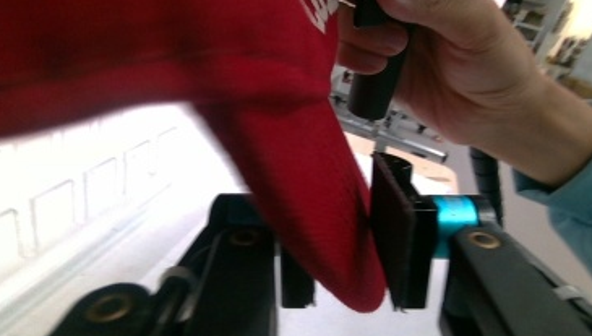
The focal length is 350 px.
What's the range from the camera to the point at 458,318 (millimetres)? Tell me briefly. From the lens, the point at 458,318 is about 71mm away.
What's the range from the camera to the point at 422,43 (millimetres)? Tell me briefly. From the lens, the point at 422,43 is about 176mm away.
What's the range from the camera to the point at 98,250 (millimetres)? Tell me briefly. From the lens, the point at 98,250 is about 282mm away.
What's the range from the camera to the point at 338,305 (millimetres)? Tell me briefly. From the lens, the point at 338,305 is about 286mm away.
